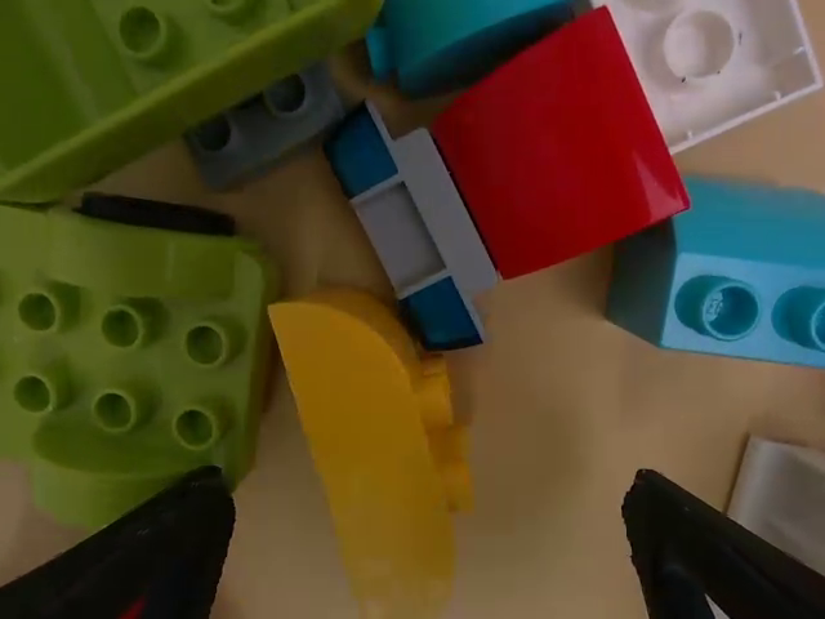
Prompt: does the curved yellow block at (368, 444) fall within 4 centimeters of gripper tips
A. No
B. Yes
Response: B

